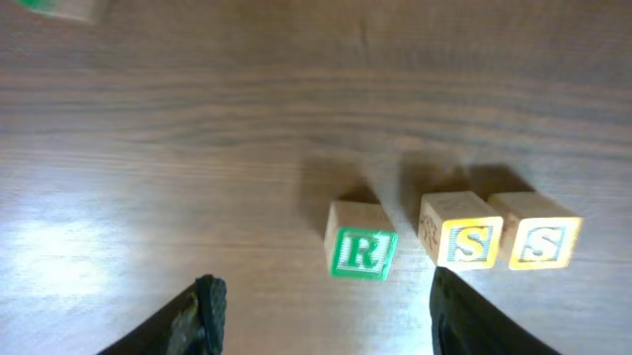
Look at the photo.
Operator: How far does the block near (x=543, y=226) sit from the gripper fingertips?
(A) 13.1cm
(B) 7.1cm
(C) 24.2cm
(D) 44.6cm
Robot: (A)
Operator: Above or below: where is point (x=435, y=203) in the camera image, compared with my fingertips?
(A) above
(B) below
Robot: (A)
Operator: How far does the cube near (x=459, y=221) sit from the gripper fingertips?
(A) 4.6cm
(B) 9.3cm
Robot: (B)
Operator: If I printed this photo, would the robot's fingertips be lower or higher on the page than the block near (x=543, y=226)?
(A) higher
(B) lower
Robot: (B)
